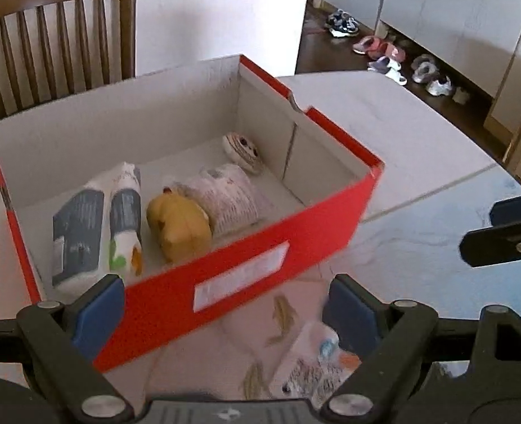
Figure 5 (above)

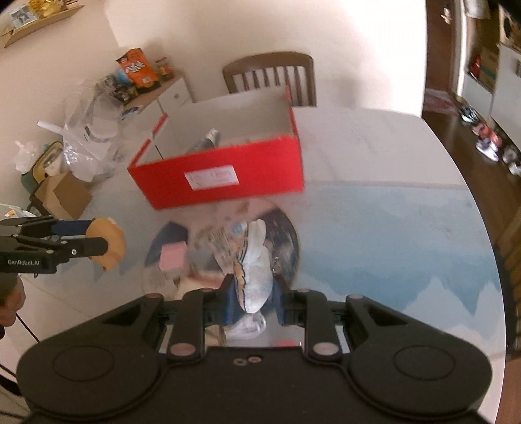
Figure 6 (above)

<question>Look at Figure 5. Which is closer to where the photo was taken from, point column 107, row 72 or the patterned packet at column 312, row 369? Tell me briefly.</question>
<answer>Pretty sure it's the patterned packet at column 312, row 369.</answer>
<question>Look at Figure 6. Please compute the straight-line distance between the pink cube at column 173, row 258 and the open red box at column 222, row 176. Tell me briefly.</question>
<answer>145 millimeters or so.</answer>
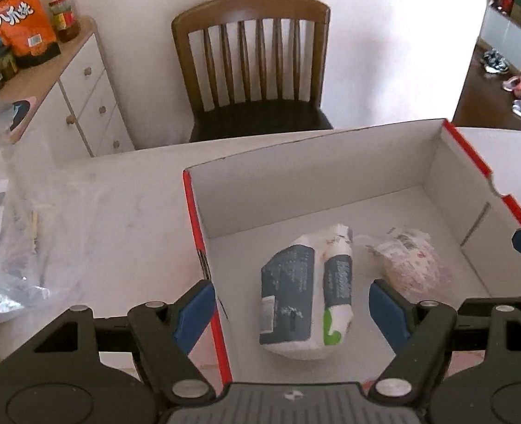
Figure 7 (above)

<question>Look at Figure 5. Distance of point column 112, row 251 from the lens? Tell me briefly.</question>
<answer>That's 303 millimeters.</answer>
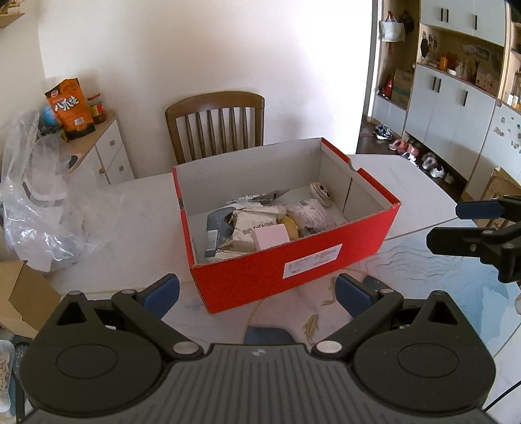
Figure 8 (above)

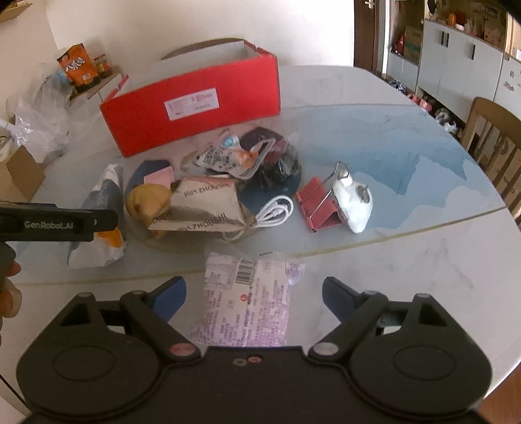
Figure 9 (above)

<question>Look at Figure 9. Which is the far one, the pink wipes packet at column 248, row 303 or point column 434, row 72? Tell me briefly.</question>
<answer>Looks like point column 434, row 72.</answer>
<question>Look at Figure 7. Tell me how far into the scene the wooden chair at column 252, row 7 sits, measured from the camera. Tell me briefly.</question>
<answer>866 millimeters.</answer>
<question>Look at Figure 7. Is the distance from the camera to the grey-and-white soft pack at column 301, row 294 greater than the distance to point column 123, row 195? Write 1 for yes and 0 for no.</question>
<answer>0</answer>
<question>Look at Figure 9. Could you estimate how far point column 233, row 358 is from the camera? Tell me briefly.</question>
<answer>54 millimeters.</answer>
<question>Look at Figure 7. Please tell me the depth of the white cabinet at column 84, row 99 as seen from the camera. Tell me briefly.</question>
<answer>I'd estimate 815 millimeters.</answer>
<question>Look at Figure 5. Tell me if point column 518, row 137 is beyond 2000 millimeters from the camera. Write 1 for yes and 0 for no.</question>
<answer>0</answer>
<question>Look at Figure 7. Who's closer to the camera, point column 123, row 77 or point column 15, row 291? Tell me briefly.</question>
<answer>Point column 15, row 291, I think.</answer>
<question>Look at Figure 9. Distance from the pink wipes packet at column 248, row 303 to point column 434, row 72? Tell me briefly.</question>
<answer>Best guess: 2634 millimeters.</answer>
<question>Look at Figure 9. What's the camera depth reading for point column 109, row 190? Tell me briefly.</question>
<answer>That's 215 millimeters.</answer>
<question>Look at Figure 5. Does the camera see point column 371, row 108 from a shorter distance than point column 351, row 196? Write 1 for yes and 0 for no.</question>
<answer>0</answer>
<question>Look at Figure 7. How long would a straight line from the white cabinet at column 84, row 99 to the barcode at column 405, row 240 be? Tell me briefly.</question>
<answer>Just about 862 millimeters.</answer>
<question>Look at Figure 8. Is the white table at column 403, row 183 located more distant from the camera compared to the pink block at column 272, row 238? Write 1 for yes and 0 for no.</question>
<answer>1</answer>
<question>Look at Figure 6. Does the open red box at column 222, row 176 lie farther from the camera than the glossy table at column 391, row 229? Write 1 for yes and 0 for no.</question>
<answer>1</answer>
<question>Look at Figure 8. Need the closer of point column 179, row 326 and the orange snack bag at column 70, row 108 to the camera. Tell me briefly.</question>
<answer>Point column 179, row 326 is closest.</answer>
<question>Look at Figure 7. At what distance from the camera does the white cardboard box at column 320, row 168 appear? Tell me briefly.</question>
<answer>Looks like 341 millimeters.</answer>
